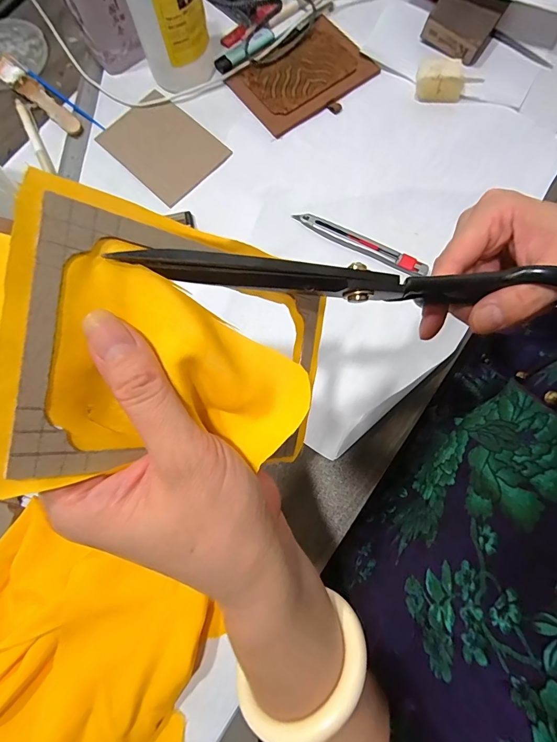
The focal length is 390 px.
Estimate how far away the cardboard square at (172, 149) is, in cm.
45.4
